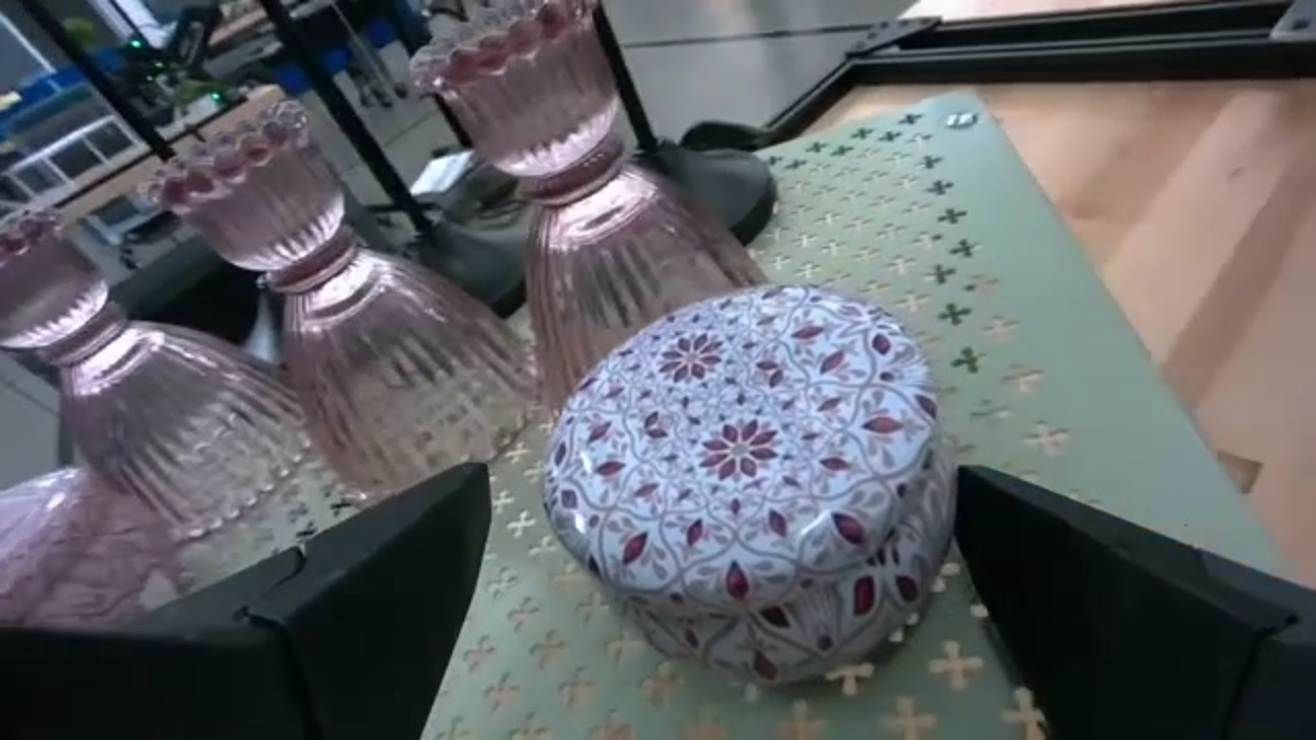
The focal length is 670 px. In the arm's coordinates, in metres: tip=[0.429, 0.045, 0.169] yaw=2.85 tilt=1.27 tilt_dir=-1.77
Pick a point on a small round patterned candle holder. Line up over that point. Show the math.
Small round patterned candle holder: pixel (745, 477)
Going straight down, the gripper lands at: (725, 492)
Error right in the image ≈ 0.006 m
Error up in the image ≈ -0.017 m, ignoring height (the point only appears above the landing spot because of the viewpoint)
Image right, in the arm's axes = (cos(yaw), sin(yaw)) = (cos(2.85), sin(2.85)) = (-0.958, 0.287)
Image up, in the arm's axes = (-sin(yaw), cos(yaw)) = (-0.287, -0.958)
Move = error right × image right + error up × image up = 0.006 × (-0.958, 0.287) + (-0.017) × (-0.287, -0.958) = (-0.001, 0.018) m
Goal = tip + move = (0.429, 0.045) + (-0.001, 0.018) = (0.428, 0.063) m
Length of the move = √((-0.001)² + 0.018²) = 0.018 m
Lined up before moving (within 0.02 m)? 0.018 < 0.02, so yes
